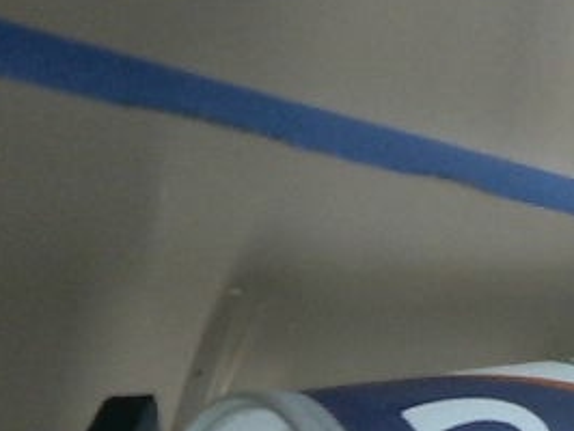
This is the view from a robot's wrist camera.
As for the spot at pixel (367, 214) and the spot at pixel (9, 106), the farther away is the spot at pixel (367, 214).
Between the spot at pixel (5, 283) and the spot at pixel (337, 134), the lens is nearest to the spot at pixel (5, 283).
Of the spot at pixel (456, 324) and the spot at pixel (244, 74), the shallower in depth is the spot at pixel (244, 74).
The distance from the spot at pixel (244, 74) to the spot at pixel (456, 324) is 9 cm.
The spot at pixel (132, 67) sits 19 cm from the camera.
